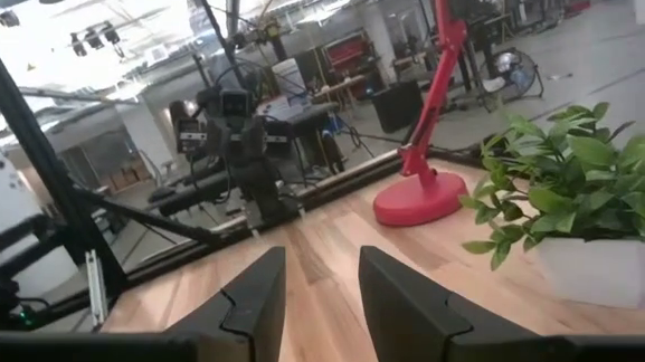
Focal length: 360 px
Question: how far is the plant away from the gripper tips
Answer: It's 23.1 cm.

